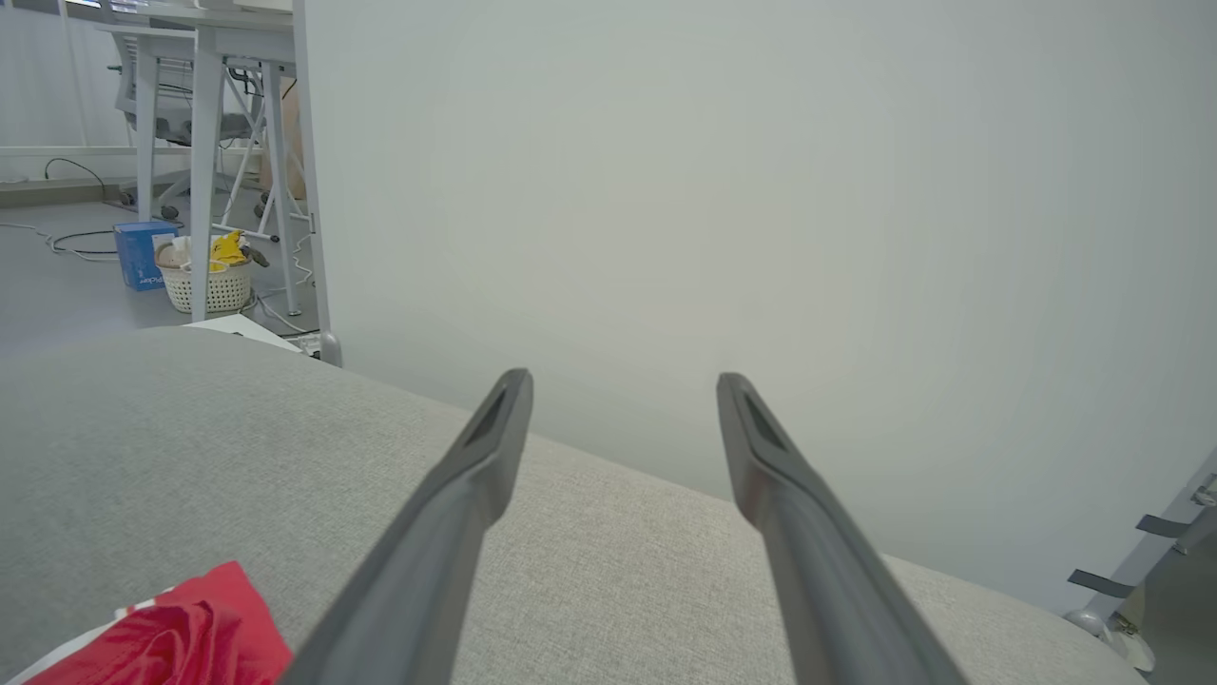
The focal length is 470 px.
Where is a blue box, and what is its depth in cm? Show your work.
Location: (141, 236)
Edge pixels: (145, 221), (149, 289)
Size in pixels = √((149 - 145)² + (289 - 221)²) = 68 px
Actual size ≈ 22.6 cm
Distance from the camera = focal length × actual size / size in pixels = 470 × 22.6 / 68 = 156.2 cm
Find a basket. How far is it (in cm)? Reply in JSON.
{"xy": [230, 282], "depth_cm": 138.2}
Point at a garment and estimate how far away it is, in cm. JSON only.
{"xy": [201, 638], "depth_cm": 18.7}
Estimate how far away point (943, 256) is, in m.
0.455
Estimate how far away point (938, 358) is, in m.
0.486
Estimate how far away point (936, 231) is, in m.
0.450
